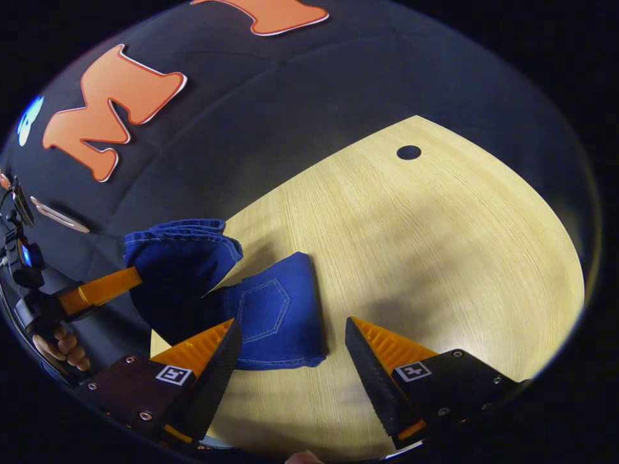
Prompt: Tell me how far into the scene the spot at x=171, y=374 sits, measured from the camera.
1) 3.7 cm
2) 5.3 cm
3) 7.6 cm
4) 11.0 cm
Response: 2

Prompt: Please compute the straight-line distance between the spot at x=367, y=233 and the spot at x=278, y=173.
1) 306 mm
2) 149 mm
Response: 1

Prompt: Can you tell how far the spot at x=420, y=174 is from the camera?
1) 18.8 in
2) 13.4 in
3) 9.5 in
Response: 2

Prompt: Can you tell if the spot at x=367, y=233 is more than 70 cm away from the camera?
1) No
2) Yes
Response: 1

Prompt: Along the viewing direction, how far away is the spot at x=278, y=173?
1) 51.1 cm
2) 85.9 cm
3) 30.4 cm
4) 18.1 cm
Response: 1

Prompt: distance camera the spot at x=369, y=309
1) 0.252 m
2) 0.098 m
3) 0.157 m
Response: 1

